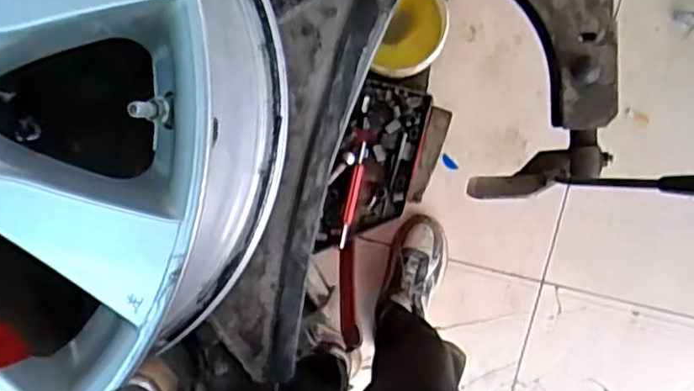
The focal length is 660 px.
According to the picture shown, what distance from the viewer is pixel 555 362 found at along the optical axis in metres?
1.306

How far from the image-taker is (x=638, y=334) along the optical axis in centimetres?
127.0

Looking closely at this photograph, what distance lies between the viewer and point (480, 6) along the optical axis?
1.202m

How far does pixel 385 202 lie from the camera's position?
0.802m

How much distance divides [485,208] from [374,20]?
2.568 feet

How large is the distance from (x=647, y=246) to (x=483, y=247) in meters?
0.305

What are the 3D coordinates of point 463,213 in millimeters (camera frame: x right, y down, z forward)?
(223, 34, 1260)

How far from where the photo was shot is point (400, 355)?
795 millimetres

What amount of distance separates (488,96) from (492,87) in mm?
18

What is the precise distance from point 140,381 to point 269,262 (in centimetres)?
13.7

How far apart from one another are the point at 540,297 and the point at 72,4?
113.2 centimetres

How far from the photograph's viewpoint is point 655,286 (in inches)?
49.52

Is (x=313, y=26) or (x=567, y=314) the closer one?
(x=313, y=26)

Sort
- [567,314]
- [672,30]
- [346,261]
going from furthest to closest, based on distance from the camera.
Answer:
1. [567,314]
2. [672,30]
3. [346,261]

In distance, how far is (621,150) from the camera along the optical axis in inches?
47.03

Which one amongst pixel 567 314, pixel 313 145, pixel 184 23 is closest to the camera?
pixel 184 23

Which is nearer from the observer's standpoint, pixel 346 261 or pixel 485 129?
pixel 346 261

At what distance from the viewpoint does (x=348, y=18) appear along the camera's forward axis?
20.82 inches

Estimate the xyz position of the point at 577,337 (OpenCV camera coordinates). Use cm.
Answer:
(45.1, 27.8, 129.1)

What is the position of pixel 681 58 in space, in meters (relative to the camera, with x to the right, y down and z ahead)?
(0.590, -0.242, 1.162)

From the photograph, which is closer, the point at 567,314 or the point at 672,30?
the point at 672,30

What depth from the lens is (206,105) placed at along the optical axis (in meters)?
0.310

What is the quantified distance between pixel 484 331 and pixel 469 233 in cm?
20.0
